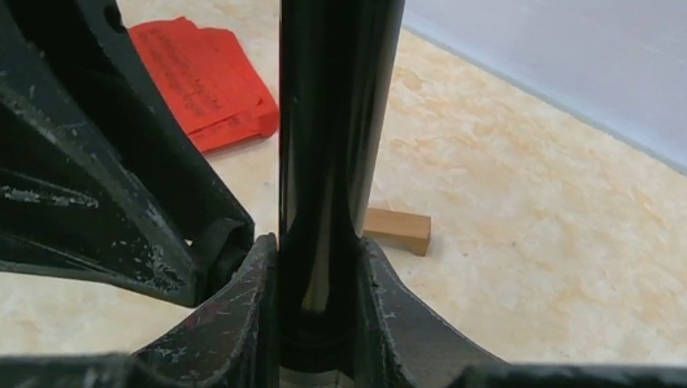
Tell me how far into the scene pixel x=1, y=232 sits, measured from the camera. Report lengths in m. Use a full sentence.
Pixel x=1, y=232 appears at a camera distance of 0.155 metres.

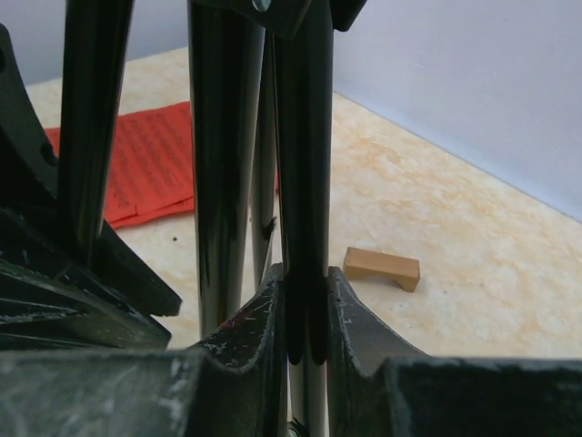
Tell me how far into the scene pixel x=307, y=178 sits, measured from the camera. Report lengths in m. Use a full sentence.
Pixel x=307, y=178 appears at a camera distance of 0.099 metres.

